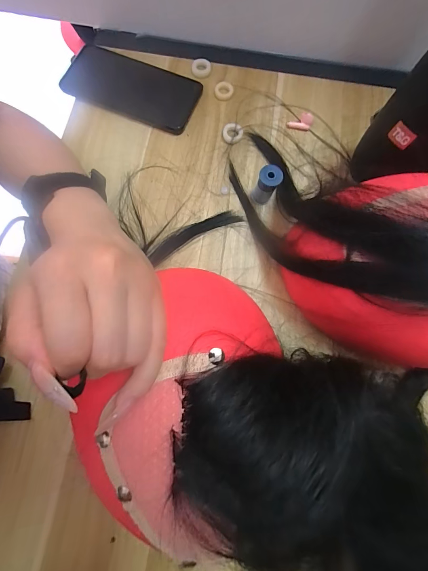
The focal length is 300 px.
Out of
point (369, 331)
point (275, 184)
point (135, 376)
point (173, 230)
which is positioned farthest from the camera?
point (173, 230)

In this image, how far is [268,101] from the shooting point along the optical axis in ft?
1.128

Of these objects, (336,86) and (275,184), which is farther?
(336,86)

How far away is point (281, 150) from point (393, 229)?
18.4cm

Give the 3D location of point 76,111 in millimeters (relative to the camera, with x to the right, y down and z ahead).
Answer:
(-165, -210, 324)

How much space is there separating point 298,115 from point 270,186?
130mm

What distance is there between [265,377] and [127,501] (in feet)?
0.332

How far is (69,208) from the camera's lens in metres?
0.219

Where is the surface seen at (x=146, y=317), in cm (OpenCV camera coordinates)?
(-3.7, 1.5, 16.9)

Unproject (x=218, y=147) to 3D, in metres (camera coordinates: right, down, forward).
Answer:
(0.005, -0.161, 0.325)

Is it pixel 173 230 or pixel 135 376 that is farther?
pixel 173 230

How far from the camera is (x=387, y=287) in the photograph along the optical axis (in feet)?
0.703

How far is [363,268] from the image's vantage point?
218mm

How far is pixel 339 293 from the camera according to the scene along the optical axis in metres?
0.239

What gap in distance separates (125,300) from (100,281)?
0.017 metres

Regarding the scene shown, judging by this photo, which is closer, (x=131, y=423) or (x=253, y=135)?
(x=131, y=423)

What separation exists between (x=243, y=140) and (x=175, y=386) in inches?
10.80

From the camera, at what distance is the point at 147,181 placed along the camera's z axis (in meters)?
0.322

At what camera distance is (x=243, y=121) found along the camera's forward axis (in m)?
0.329

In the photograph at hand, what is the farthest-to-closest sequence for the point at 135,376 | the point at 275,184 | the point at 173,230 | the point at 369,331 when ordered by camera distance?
the point at 173,230, the point at 275,184, the point at 369,331, the point at 135,376

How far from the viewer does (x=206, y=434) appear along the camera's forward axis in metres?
0.178

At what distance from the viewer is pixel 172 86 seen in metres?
0.333

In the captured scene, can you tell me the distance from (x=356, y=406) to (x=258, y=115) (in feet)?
1.009
